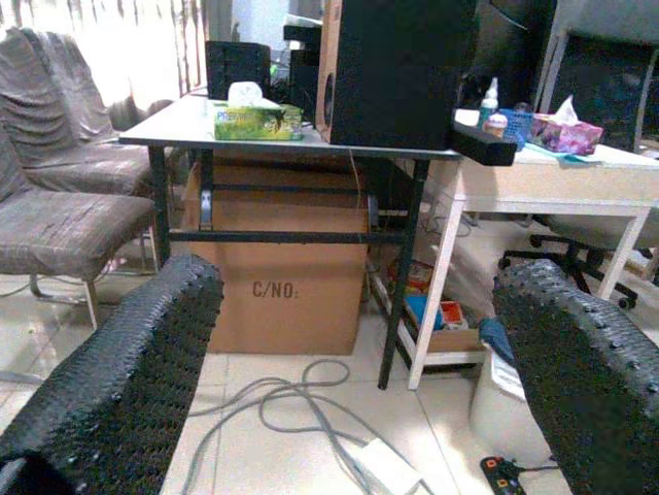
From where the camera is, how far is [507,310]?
0.095 m

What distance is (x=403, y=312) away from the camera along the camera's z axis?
1263mm

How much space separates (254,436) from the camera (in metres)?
1.005

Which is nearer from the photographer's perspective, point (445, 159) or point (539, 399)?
point (539, 399)

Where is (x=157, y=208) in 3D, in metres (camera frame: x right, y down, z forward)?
(-0.369, -0.071, 0.890)

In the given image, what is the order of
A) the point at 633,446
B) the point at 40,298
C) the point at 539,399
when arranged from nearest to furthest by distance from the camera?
the point at 633,446 → the point at 539,399 → the point at 40,298

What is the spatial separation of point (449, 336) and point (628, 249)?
1.737ft

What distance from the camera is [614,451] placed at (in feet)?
0.211

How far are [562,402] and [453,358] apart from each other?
116.4 centimetres

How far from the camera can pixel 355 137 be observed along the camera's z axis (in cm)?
89.4

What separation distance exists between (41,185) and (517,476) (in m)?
1.638

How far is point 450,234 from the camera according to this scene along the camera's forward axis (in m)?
0.995

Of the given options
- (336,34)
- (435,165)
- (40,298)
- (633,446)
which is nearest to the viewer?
(633,446)

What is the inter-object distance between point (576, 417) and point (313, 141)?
2.883ft

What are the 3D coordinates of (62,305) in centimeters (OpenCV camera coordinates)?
(-88.2, 21.0, 136.9)

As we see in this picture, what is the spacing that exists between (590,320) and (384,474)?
98.4 cm

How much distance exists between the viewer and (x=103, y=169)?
1.451m

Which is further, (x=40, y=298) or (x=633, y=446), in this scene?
(x=40, y=298)

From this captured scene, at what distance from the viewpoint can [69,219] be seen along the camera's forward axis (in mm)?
1066

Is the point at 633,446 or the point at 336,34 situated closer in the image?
the point at 633,446

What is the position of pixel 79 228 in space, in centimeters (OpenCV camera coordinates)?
(-61.4, -3.3, 102.1)

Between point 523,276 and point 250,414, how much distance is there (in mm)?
1092

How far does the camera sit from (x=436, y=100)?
87.6cm
